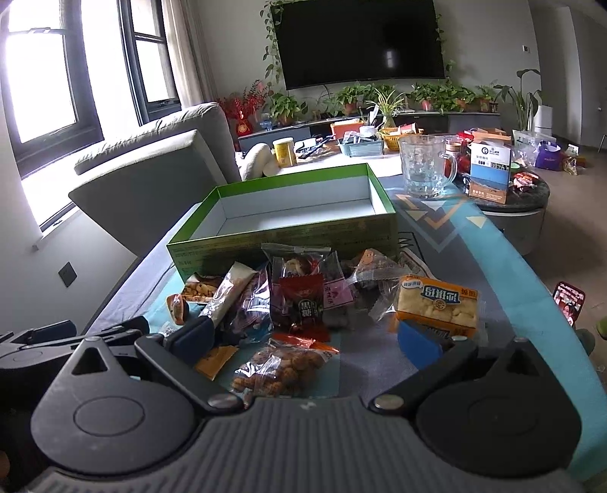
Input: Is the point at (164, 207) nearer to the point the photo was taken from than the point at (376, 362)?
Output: No.
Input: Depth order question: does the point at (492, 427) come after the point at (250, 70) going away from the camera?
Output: No.
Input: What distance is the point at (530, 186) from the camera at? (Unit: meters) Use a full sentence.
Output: From the lens, the point at (530, 186) is about 0.810 metres away.
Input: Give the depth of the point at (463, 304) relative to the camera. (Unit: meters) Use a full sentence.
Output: The range from the camera to the point at (463, 304) is 0.197 metres.
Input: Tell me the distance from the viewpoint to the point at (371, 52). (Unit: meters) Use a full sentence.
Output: In this image, the depth of the point at (371, 52) is roughly 2.098 metres.
